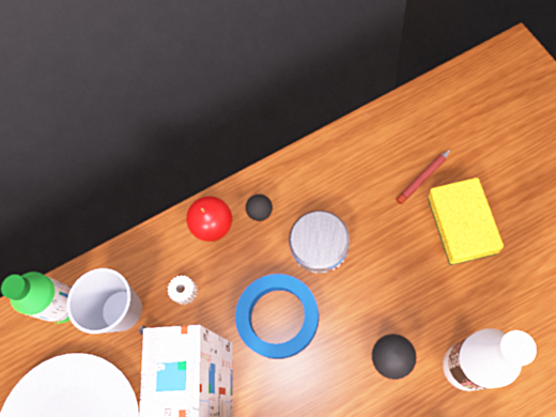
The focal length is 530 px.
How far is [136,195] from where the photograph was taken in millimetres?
1364

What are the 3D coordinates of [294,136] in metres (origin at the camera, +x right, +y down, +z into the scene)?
(0.047, -0.201, 1.498)

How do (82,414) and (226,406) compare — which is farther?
(82,414)

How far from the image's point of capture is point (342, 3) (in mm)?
1116

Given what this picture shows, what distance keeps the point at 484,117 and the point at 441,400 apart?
42.0 cm

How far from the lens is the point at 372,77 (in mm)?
1429

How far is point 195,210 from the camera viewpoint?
74.8 cm

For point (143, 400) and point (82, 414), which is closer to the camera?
point (143, 400)

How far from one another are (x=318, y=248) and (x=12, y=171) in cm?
68.3

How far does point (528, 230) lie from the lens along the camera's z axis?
0.736 m

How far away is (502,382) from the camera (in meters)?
0.537

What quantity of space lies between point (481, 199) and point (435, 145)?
0.118 metres

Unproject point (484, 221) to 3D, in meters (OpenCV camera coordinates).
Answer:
(0.280, 0.018, 0.713)

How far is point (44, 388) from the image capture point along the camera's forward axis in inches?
29.03

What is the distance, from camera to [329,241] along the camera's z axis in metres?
0.731

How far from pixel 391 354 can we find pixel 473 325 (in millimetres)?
133

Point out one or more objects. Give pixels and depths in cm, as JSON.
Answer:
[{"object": "ball", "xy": [259, 207], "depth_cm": 75.9}, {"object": "sponge", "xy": [464, 221], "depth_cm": 71.7}, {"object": "gear", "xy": [186, 293], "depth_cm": 74.4}, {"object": "can", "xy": [319, 241], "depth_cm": 73.3}]
